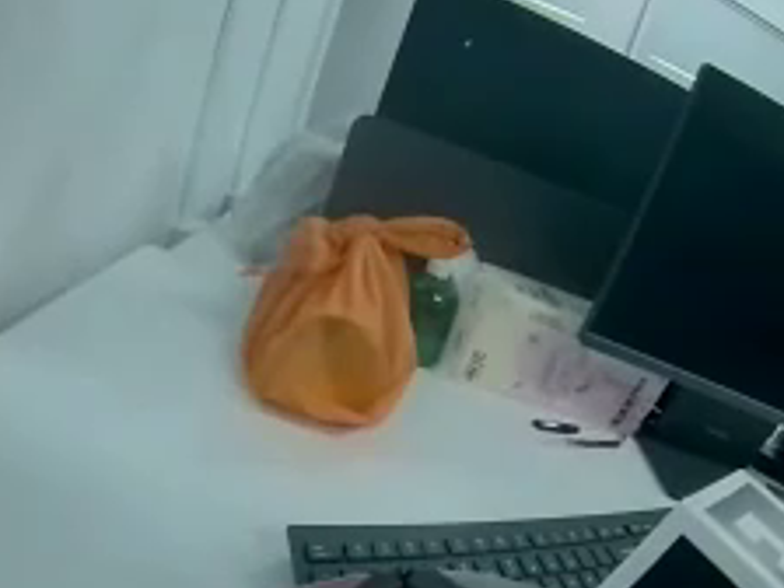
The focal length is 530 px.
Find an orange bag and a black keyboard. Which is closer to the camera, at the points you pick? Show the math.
Orange bag: pixel (327, 351), depth ~ 42.1 cm
Black keyboard: pixel (568, 554), depth ~ 36.9 cm
Compare the depths: 36.9 < 42.1
Answer: black keyboard
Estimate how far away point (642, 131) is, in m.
0.701
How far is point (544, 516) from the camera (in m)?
0.450
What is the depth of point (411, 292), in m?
0.614
